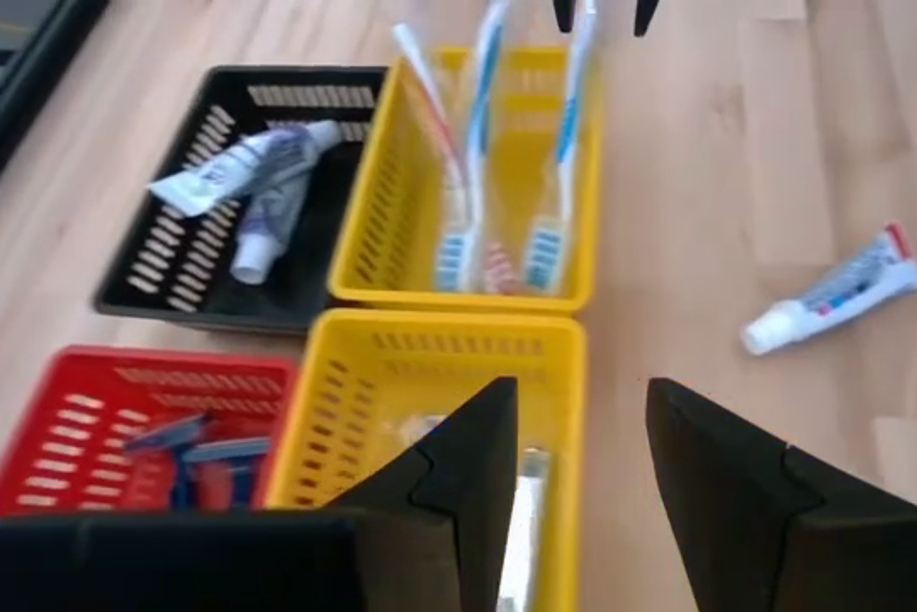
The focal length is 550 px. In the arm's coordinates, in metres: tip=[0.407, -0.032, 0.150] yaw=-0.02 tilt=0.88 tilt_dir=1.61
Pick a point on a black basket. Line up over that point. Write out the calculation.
Black basket: pixel (167, 283)
Going straight down, the gripper lands at: (587, 529)
Gap right in the image: about -0.208 m
Gap up in the image: about 0.116 m
Image right, in the arm's axes = (cos(yaw), sin(yaw)) = (cos(-0.02), sin(-0.02)) = (1.000, -0.020)
Image up, in the arm's axes = (-sin(yaw), cos(yaw)) = (0.020, 1.000)
Move = gap right * image right + gap up * image up = -0.208 * (1.000, -0.020) + 0.116 * (0.020, 1.000) = (-0.206, 0.120) m
Target = tip + move = (0.407, -0.032) + (-0.206, 0.120) = (0.201, 0.088) m
Distance to move = sqrt((-0.206)^2 + 0.120^2) = 0.238 m
Lined up before the move (within 0.02 m)? 0.238 >= 0.02, so no
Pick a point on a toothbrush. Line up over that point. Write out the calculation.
Toothbrush: pixel (549, 249)
Going straight down, the gripper lands at: (587, 529)
Gap right in the image: about -0.012 m
Gap up in the image: about 0.118 m
Image right, in the arm's axes = (cos(yaw), sin(yaw)) = (cos(-0.02), sin(-0.02)) = (1.000, -0.020)
Image up, in the arm's axes = (-sin(yaw), cos(yaw)) = (0.020, 1.000)
Move = gap right * image right + gap up * image up = -0.012 * (1.000, -0.020) + 0.118 * (0.020, 1.000) = (-0.010, 0.118) m
Target = tip + move = (0.407, -0.032) + (-0.010, 0.118) = (0.397, 0.086) m
Distance to move = sqrt((-0.010)^2 + 0.118^2) = 0.118 m
Lined up before the move (within 0.02 m)? 0.118 >= 0.02, so no
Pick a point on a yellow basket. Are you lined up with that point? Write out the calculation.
Yellow basket: pixel (382, 264)
Going straight down, the gripper lands at: (587, 529)
Gap right in the image: about -0.095 m
Gap up in the image: about 0.120 m
Image right, in the arm's axes = (cos(yaw), sin(yaw)) = (cos(-0.02), sin(-0.02)) = (1.000, -0.020)
Image up, in the arm's axes = (-sin(yaw), cos(yaw)) = (0.020, 1.000)
Move = gap right * image right + gap up * image up = -0.095 * (1.000, -0.020) + 0.120 * (0.020, 1.000) = (-0.093, 0.122) m
Target = tip + move = (0.407, -0.032) + (-0.093, 0.122) = (0.314, 0.090) m
Distance to move = sqrt((-0.093)^2 + 0.122^2) = 0.153 m
Lined up (within 0.02 m)? 0.153 >= 0.02, so no
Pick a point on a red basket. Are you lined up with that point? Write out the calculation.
Red basket: pixel (114, 391)
Going straight down, the gripper lands at: (587, 529)
Gap right in the image: about -0.214 m
Gap up in the image: about 0.057 m
Image right, in the arm's axes = (cos(yaw), sin(yaw)) = (cos(-0.02), sin(-0.02)) = (1.000, -0.020)
Image up, in the arm's axes = (-sin(yaw), cos(yaw)) = (0.020, 1.000)
Move = gap right * image right + gap up * image up = -0.214 * (1.000, -0.020) + 0.057 * (0.020, 1.000) = (-0.213, 0.061) m
Target = tip + move = (0.407, -0.032) + (-0.213, 0.061) = (0.194, 0.029) m
Distance to move = sqrt((-0.213)^2 + 0.061^2) = 0.222 m
Lined up (within 0.02 m)? 0.222 >= 0.02, so no
